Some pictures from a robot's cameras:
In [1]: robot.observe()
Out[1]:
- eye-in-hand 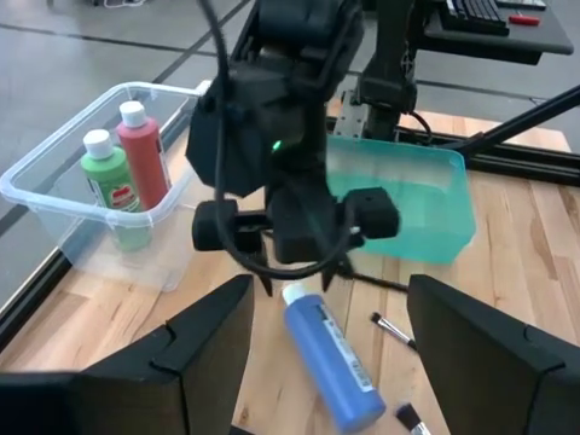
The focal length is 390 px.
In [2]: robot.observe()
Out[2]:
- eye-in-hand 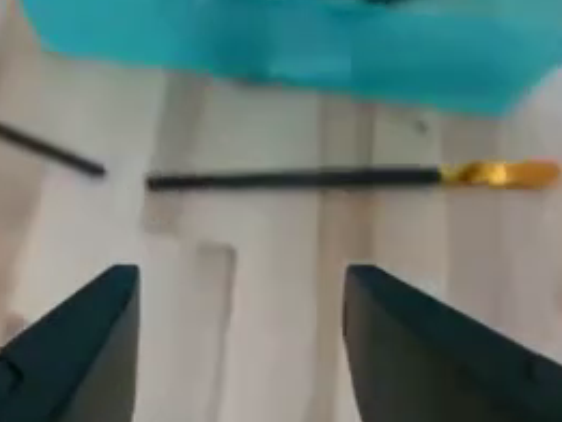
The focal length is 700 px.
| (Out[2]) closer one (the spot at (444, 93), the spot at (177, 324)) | The spot at (177, 324) |
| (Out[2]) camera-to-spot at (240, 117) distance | 32.6 centimetres |
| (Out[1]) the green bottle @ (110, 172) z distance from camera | 44.2 centimetres |
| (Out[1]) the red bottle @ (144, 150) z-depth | 47.9 centimetres |
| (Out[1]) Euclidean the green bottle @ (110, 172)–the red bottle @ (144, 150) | 5.4 centimetres |
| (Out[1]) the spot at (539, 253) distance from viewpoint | 54.0 centimetres |
